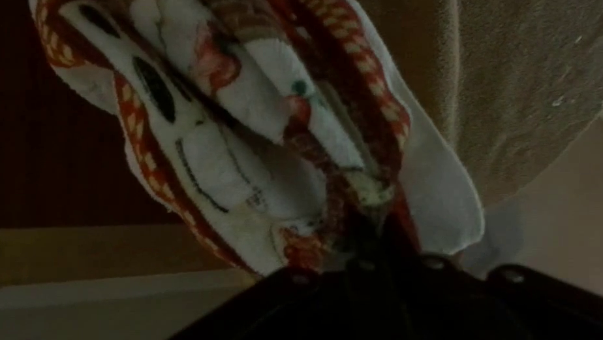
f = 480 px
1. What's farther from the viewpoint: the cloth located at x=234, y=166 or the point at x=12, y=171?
The point at x=12, y=171.
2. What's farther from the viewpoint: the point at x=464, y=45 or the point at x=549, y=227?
The point at x=549, y=227.
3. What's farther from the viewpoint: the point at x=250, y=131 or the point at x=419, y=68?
The point at x=419, y=68.
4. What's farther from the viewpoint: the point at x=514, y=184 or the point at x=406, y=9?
The point at x=514, y=184.
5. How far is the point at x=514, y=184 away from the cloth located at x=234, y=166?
71.7 cm.
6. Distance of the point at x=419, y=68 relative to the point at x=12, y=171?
41.1 cm.
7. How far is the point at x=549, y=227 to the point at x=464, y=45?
164.6 cm.
